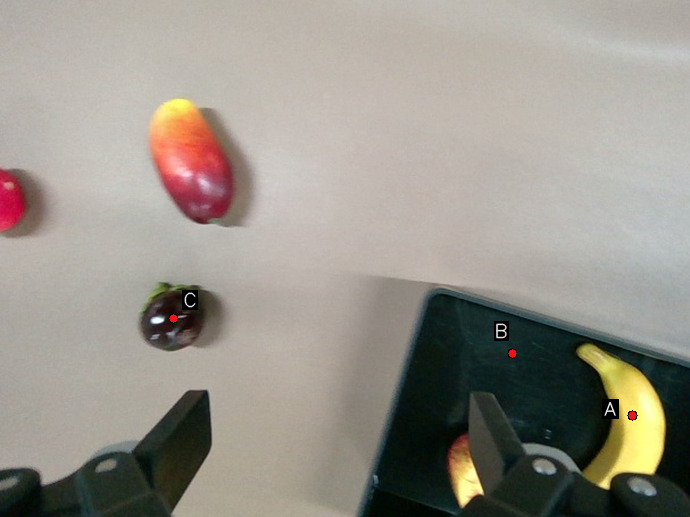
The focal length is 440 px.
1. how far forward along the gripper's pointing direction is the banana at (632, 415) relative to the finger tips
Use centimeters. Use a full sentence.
For the fingertips to be even with the banana at (632, 415), the arm must advance 21.1 centimeters.
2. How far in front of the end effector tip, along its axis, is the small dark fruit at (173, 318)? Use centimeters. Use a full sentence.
Looking down the gripper's axis, the fingertips are behind the small dark fruit at (173, 318) by 25.0 centimeters.
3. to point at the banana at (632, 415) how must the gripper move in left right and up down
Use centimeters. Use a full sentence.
Pointing the fingers straight at the banana at (632, 415) calls for a shift of 24.2 centimeters right and 10.2 centimeters down.
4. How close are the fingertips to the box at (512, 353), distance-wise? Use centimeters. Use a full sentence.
The box at (512, 353) lies roughly 30.4 centimeters from the fingertips.
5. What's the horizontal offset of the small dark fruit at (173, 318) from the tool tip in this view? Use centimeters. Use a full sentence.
The off-center distance of the small dark fruit at (173, 318) from the gripper centerline is 17.4 centimeters left.
